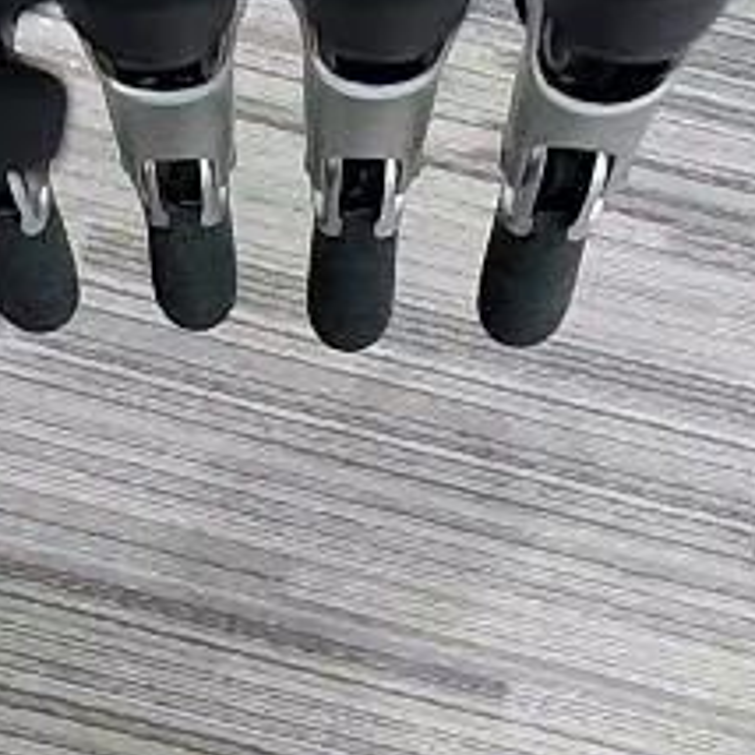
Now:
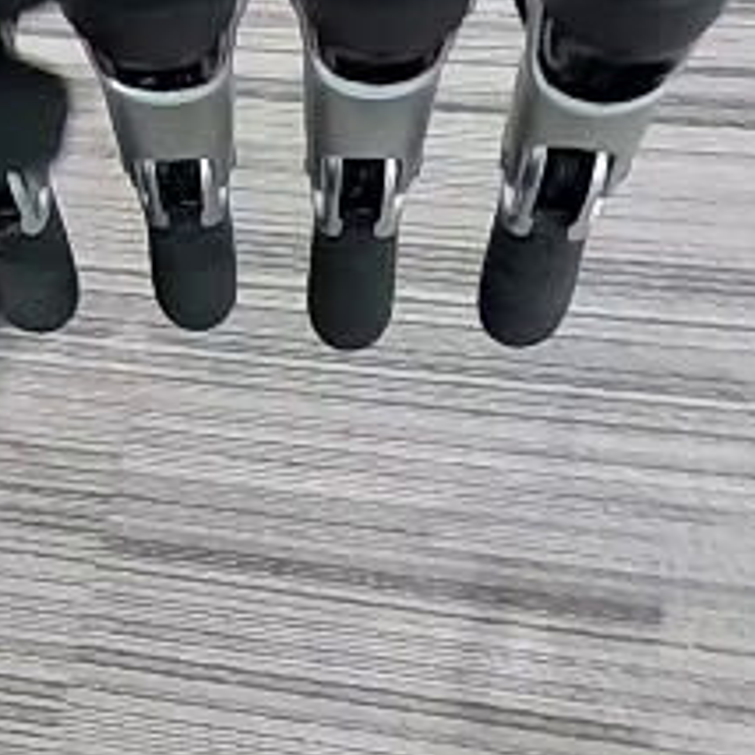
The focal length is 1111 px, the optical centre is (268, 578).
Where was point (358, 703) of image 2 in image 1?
[194, 751]
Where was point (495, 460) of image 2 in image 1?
[359, 514]
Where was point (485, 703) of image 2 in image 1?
out of view
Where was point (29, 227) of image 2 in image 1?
on the gripper
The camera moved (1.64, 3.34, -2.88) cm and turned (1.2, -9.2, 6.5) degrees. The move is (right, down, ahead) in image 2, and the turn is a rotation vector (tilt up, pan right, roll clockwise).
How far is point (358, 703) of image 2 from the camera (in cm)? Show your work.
In image 1: (194, 751)
Lens distortion: small
Corrected for the turn = (194, 751) rotated by (-1.2, 9.2, -6.5) degrees = (394, 773)
Parallax in y = 773 - 703 = 70 px
Pixels from centre = 773 - 578 = 195 px
Depth = (focal length * move down - pixels from centre * move ahead) / parallax = (1111 * 3.34 - 195 * (-2.88)) / 70 = (3710.74 - (-561.6)) / 70 = 4272.34 / 70 = 61.0 cm
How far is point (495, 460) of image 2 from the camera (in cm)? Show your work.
In image 1: (359, 514)
Lens distortion: small
Corrected for the turn = (359, 514) rotated by (-1.2, 9.2, -6.5) degrees = (535, 516)
Parallax in y = 516 - 460 = 56 px
Pixels from centre = 516 - 578 = -62 px
Depth = (focal length * move down - pixels from centre * move ahead) / parallax = (1111 * 3.34 - (-62) * (-2.88)) / 56 = (3710.74 - 178.56) / 56 = 3532.18 / 56 = 63.1 cm
